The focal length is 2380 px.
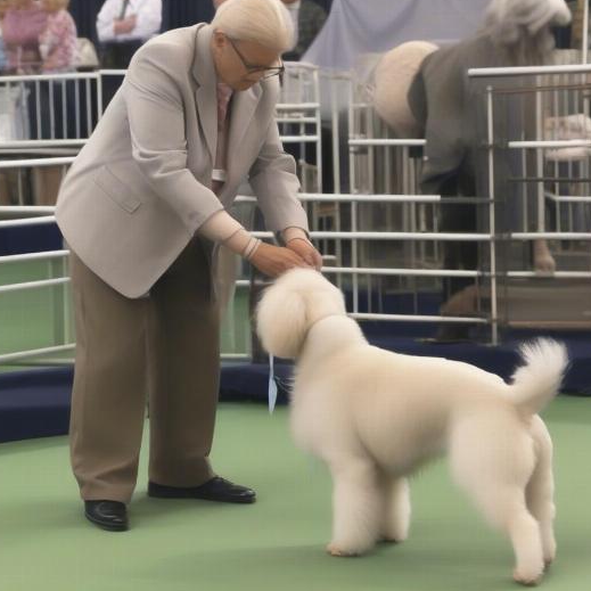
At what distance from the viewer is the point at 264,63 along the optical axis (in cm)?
550

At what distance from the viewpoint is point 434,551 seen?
5391mm

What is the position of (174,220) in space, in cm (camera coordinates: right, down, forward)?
(-30, -18, 584)

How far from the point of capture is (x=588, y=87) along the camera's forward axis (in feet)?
27.4

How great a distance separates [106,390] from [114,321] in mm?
178

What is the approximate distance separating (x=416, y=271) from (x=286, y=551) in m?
3.61

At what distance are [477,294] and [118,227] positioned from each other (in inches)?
126

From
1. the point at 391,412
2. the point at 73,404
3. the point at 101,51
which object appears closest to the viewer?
the point at 391,412

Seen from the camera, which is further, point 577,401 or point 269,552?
point 577,401

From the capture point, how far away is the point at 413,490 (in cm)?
635

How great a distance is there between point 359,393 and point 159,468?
1423 mm

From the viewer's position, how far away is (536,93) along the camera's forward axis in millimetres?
8545

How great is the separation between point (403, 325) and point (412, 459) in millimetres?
4342

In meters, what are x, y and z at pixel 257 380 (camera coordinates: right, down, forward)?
(-0.13, 0.30, 8.44)

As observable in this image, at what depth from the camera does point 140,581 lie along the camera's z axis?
510 centimetres

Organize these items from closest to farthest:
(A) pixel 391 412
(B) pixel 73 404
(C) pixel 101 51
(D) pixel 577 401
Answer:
(A) pixel 391 412 → (B) pixel 73 404 → (D) pixel 577 401 → (C) pixel 101 51

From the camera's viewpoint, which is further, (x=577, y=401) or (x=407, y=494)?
(x=577, y=401)

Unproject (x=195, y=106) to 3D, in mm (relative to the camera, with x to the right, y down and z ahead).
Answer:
(-240, -453, 5695)

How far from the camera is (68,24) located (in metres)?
15.2

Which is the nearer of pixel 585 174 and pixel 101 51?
pixel 585 174

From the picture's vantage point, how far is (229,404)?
8.52 meters

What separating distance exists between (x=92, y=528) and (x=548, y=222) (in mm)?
3330

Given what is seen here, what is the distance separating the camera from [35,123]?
1471 centimetres
